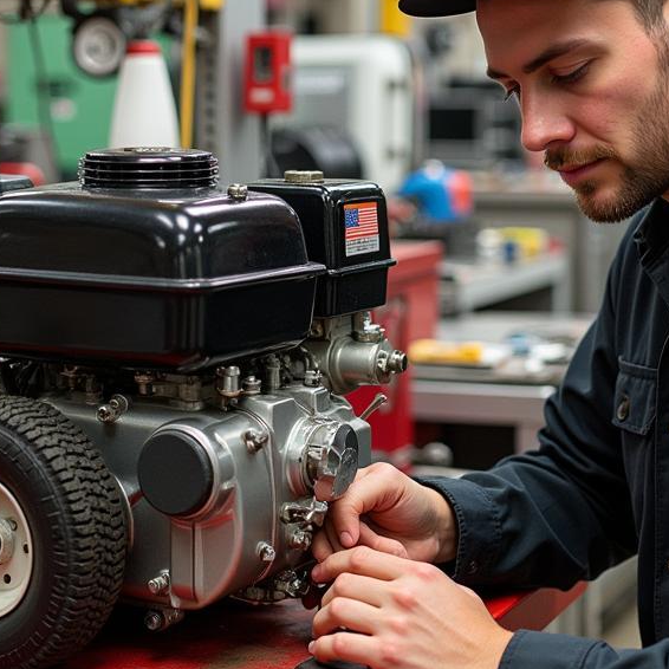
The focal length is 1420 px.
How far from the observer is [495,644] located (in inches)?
44.1

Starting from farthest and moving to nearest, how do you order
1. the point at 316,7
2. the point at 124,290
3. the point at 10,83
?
1. the point at 316,7
2. the point at 10,83
3. the point at 124,290

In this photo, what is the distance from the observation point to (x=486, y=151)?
19.9 ft

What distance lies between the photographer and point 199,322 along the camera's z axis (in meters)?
1.07

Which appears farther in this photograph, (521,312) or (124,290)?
(521,312)

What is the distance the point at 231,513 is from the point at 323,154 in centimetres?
205

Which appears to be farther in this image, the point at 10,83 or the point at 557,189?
the point at 10,83

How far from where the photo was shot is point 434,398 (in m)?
2.80

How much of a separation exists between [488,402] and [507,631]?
1.64m

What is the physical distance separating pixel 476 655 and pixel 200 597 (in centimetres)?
22

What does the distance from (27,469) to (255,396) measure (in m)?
0.20

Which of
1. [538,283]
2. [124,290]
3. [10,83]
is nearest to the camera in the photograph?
[124,290]

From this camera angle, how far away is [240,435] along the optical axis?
1.13 meters

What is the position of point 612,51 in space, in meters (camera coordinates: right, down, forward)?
(0.24, -0.24, 1.19)

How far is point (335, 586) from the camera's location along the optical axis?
115cm

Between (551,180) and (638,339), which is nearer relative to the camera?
(638,339)

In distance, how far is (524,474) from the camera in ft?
4.83

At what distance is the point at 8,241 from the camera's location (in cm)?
114

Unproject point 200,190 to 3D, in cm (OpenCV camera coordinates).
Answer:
(-11, -12, 118)

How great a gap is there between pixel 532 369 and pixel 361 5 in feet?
29.3

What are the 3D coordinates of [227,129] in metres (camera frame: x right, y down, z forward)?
(-0.22, -0.42, 2.87)

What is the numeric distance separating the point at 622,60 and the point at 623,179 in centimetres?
11

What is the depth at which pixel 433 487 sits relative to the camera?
54.3 inches
